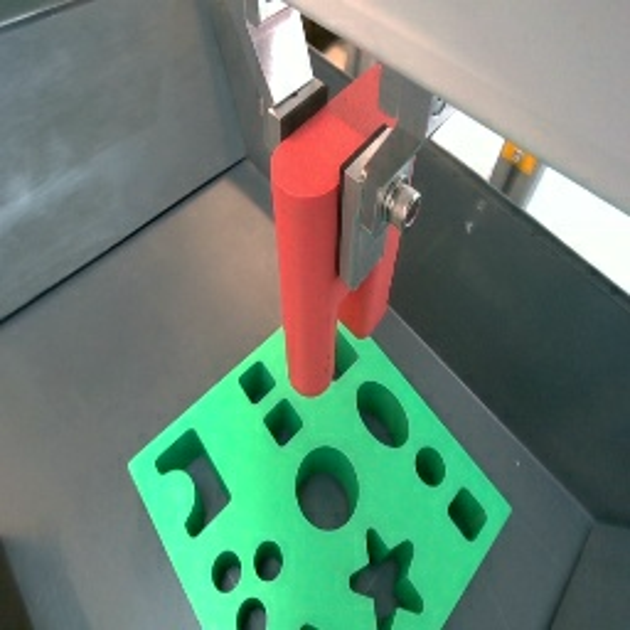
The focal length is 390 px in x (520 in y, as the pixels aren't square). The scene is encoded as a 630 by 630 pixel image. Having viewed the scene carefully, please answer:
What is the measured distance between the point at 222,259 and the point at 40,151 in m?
0.21

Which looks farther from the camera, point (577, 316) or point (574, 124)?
point (577, 316)

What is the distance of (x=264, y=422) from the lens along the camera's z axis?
0.35 m

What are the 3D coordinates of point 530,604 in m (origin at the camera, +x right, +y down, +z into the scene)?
(0.195, 0.191, 0.334)

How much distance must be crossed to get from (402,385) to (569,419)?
0.16 m

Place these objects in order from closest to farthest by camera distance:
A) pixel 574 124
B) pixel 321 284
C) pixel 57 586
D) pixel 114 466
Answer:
pixel 574 124 < pixel 321 284 < pixel 57 586 < pixel 114 466

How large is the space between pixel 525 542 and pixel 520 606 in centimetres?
4.3

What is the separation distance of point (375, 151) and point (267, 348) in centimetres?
27.6

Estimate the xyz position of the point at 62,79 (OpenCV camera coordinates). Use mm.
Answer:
(-262, -188, 406)

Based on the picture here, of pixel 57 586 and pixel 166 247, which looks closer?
pixel 57 586

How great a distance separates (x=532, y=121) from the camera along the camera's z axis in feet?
0.22

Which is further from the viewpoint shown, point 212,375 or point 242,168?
point 242,168

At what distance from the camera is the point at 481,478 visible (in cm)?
33.0

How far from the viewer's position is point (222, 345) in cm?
43.0

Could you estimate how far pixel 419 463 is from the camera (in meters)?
0.36

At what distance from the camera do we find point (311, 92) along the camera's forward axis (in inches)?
5.04

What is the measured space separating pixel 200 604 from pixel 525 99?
30.4 cm

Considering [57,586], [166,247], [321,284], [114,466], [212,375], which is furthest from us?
[166,247]

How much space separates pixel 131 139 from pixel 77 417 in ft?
0.83

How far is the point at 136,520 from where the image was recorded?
13.55 inches

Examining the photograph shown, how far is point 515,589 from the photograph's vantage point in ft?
1.11

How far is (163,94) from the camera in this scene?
0.48m

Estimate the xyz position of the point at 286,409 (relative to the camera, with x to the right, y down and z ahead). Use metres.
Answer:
(-0.020, 0.067, 0.362)
